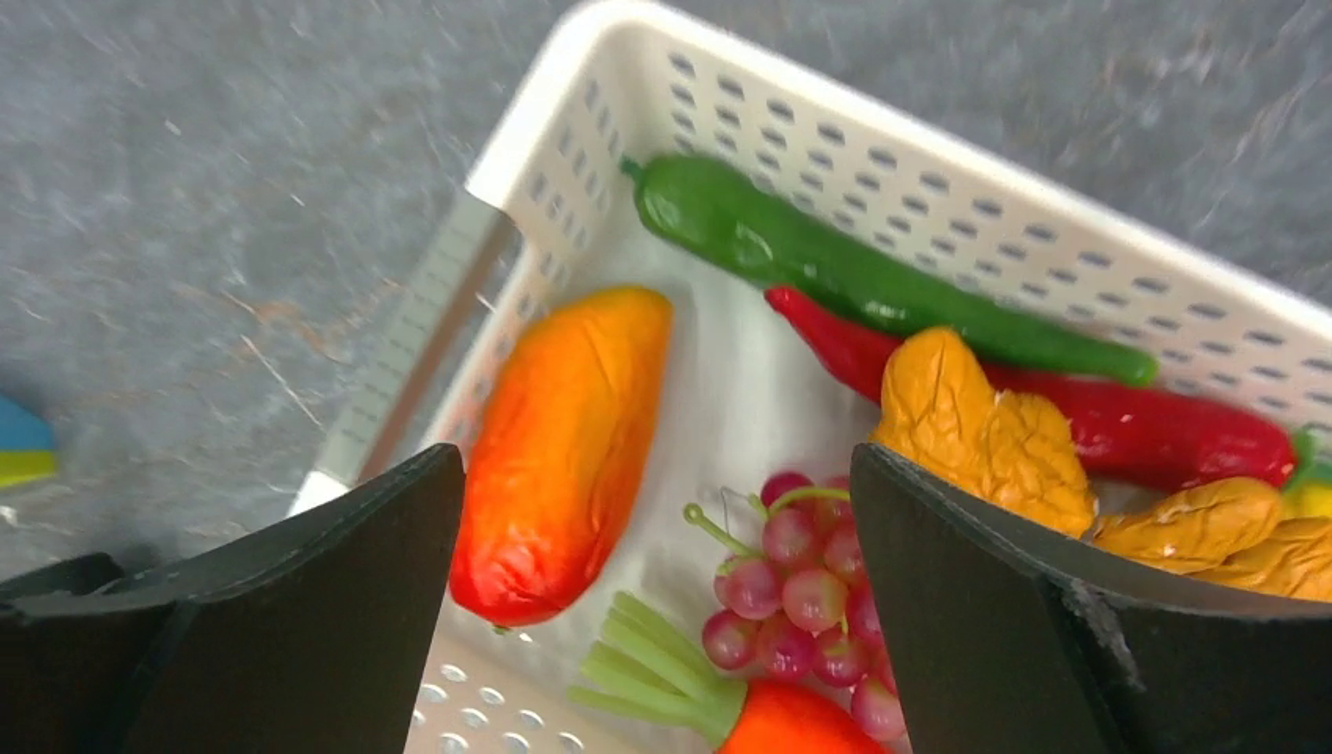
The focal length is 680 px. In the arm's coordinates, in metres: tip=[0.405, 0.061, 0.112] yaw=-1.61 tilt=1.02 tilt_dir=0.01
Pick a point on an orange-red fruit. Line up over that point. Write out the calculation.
Orange-red fruit: at (566, 448)
Going straight down, the gripper lands at: (677, 459)
Error right in the image ≈ -0.030 m
Error up in the image ≈ 0.003 m
Image right, in the arm's axes = (cos(yaw), sin(yaw)) = (cos(-1.61), sin(-1.61)) = (-0.039, -0.999)
Image up, in the arm's axes = (-sin(yaw), cos(yaw)) = (0.999, -0.039)
Move = error right × image right + error up × image up = -0.030 × (-0.039, -0.999) + 0.003 × (0.999, -0.039) = (0.004, 0.030) m
New position = tip + move = (0.405, 0.061) + (0.004, 0.030) = (0.409, 0.091) m
Length of the move = √(0.004² + 0.030²) = 0.030 m
Already lined up (within 0.02 m)? 0.030 ≥ 0.02, so no
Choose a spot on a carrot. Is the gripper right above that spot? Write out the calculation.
Carrot: at (754, 723)
Going straight down, the gripper lands at: (677, 459)
Error right in the image ≈ 0.024 m
Error up in the image ≈ -0.078 m
Image right, in the arm's axes = (cos(yaw), sin(yaw)) = (cos(-1.61), sin(-1.61)) = (-0.039, -0.999)
Image up, in the arm's axes = (-sin(yaw), cos(yaw)) = (0.999, -0.039)
Move = error right × image right + error up × image up = 0.024 × (-0.039, -0.999) + (-0.078) × (0.999, -0.039) = (-0.079, -0.021) m
New position = tip + move = (0.405, 0.061) + (-0.079, -0.021) = (0.326, 0.040) m
Length of the move = √((-0.079)² + (-0.021)²) = 0.082 m
Lined up (within 0.02 m)? 0.082 ≥ 0.02, so no
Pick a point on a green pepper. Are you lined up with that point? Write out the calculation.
Green pepper: at (881, 277)
Going straight down, the gripper lands at: (677, 459)
Error right in the image ≈ 0.068 m
Error up in the image ≈ 0.059 m
Image right, in the arm's axes = (cos(yaw), sin(yaw)) = (cos(-1.61), sin(-1.61)) = (-0.039, -0.999)
Image up, in the arm's axes = (-sin(yaw), cos(yaw)) = (0.999, -0.039)
Move = error right × image right + error up × image up = 0.068 × (-0.039, -0.999) + 0.059 × (0.999, -0.039) = (0.056, -0.070) m
New position = tip + move = (0.405, 0.061) + (0.056, -0.070) = (0.461, -0.009) m
Length of the move = √(0.056² + (-0.070)²) = 0.090 m
Lined up (within 0.02 m)? 0.090 ≥ 0.02, so no
